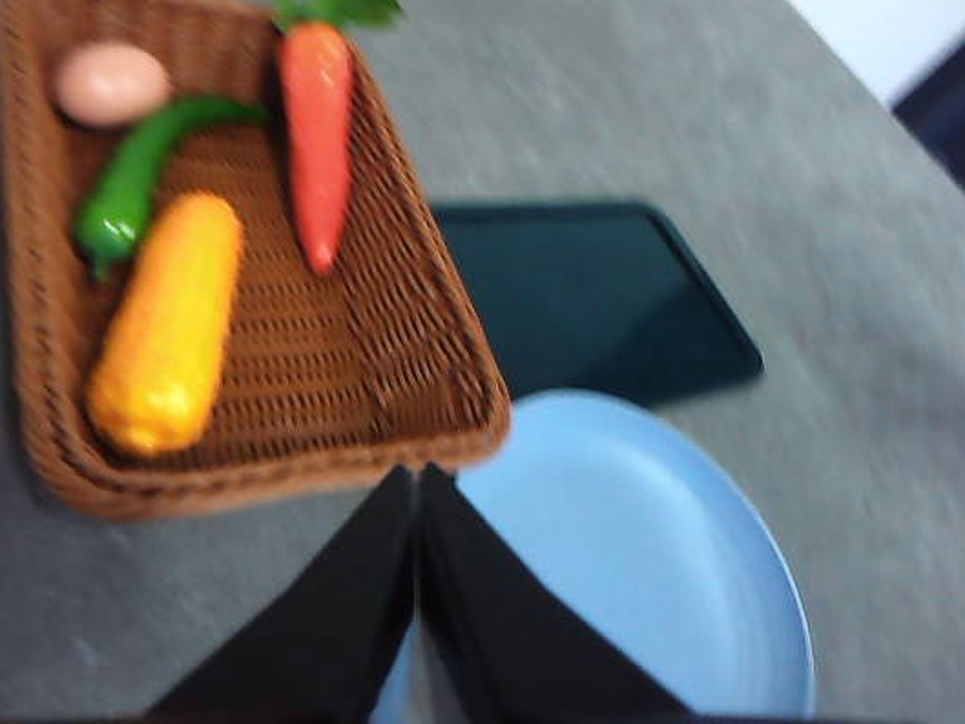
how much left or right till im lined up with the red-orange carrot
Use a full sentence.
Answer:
The TCP must translate sideways to align with the red-orange carrot, by 5cm left.
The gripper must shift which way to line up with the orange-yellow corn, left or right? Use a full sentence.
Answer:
Relative to the end effector, the orange-yellow corn falls on the left.
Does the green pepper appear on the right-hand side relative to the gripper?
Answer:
No.
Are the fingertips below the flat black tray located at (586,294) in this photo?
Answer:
Yes.
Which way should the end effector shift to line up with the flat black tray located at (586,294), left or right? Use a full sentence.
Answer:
With the gripper as reference, the flat black tray sits to the right.
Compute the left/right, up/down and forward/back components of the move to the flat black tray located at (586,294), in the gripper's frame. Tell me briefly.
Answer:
Shift 11cm right, 12cm down and 40cm forward.
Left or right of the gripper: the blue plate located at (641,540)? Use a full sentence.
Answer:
Relative to the gripper, the blue plate is on the right.
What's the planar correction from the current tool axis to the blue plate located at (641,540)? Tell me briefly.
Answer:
The gripper should go 12cm right and 21cm down.
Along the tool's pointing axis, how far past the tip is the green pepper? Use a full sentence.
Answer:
Counting only the direction the gripper points, the green pepper is ahead of the jaw tips by 28cm.
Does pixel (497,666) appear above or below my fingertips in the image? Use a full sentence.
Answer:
Pixel (497,666) appears below the fingertips in the image.
